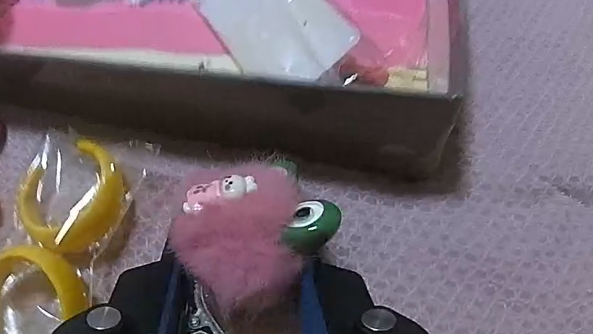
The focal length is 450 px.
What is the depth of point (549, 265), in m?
0.108
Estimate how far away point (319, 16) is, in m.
0.153
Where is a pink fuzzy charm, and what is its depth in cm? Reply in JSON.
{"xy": [229, 224], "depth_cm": 10.3}
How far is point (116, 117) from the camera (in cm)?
15.4
